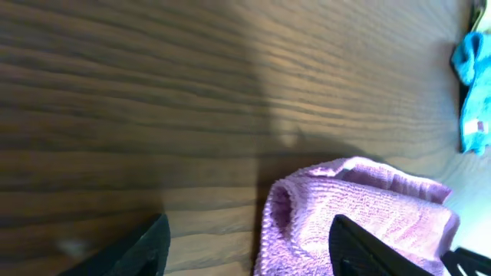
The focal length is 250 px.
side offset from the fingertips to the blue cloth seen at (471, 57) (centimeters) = right: 28.1
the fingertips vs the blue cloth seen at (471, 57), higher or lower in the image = lower
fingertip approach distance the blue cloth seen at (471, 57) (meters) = 0.252
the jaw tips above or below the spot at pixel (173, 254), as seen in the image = above
